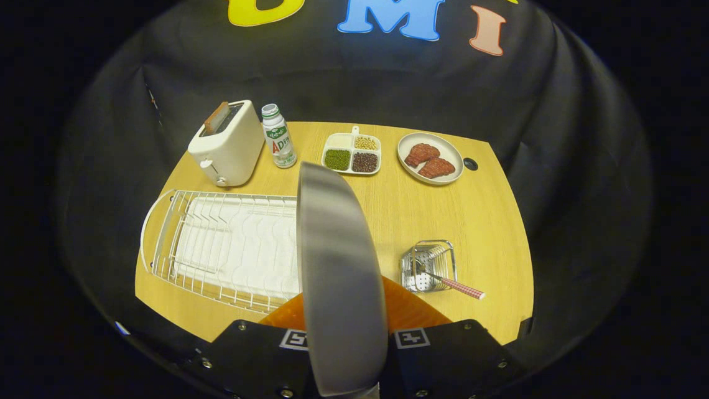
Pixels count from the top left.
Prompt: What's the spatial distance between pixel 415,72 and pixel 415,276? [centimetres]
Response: 72.3 centimetres

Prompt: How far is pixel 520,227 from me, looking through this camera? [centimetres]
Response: 44.3 centimetres

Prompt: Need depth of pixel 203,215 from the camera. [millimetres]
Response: 411 millimetres

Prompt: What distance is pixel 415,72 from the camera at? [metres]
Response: 0.565 metres

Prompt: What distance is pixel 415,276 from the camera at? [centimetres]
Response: 33.9 centimetres

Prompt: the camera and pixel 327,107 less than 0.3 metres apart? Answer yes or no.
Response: no

